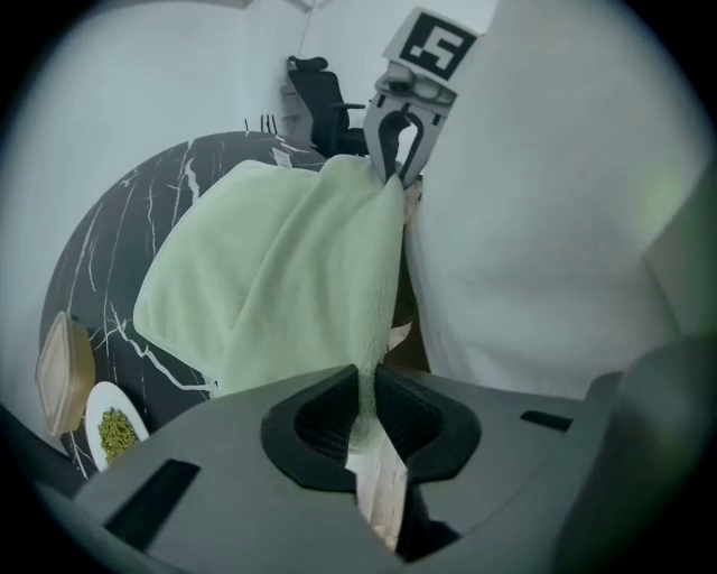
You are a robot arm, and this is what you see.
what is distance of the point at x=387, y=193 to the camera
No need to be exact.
0.17 m
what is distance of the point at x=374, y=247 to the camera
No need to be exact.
0.14 m
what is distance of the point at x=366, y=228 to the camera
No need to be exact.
0.16 m
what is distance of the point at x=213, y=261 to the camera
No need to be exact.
0.16 m
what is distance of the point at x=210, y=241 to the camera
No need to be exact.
0.16 m
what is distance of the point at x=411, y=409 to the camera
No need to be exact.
0.07 m
